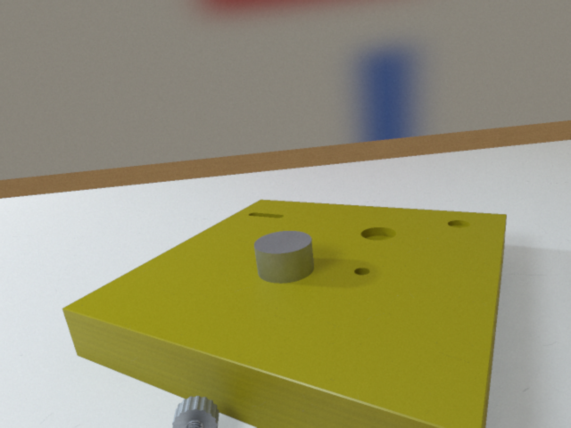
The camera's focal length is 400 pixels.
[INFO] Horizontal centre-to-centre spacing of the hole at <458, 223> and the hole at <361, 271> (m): 0.10
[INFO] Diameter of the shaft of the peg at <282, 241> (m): 0.04
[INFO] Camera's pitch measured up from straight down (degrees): 72
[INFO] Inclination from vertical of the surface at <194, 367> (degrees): 0
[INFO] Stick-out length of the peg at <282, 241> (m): 0.02
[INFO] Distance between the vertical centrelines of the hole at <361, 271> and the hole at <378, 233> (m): 0.06
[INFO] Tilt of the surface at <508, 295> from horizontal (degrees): 0
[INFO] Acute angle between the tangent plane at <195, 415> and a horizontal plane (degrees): 88
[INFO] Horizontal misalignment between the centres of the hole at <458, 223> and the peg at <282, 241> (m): 0.13
